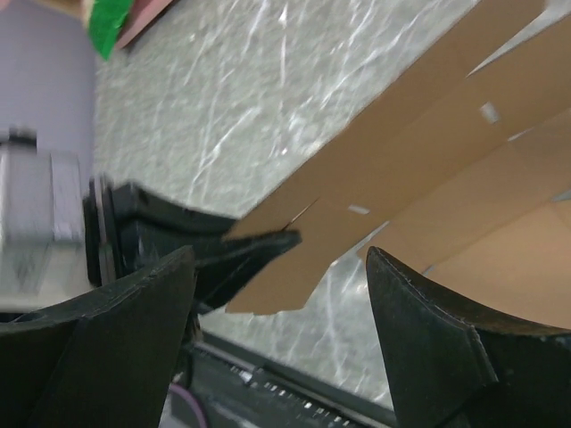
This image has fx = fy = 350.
Estimate the distance from the camera to pixel (209, 67). Use inches. No need to be exact. Don't use digits.
Twenty inches.
Estimate the distance from the camera to pixel (260, 120). Use inches. No need to be exact. Don't use digits.
Seventeen inches.
Estimate the distance from the camera to pixel (438, 413). Use inches. No need to be exact. Don't use digits.
Three inches.
Estimate the distance from the camera to pixel (185, 109). Use inches. No need to be exact. Don't use digits.
Twenty-one inches.
Estimate the distance from the camera to pixel (222, 176). Use inches. No need to be exact. Don't use digits.
Nineteen inches.
Estimate the distance from the camera to pixel (419, 322). Use inches. No need to be exact. Don't use digits.
Three inches.
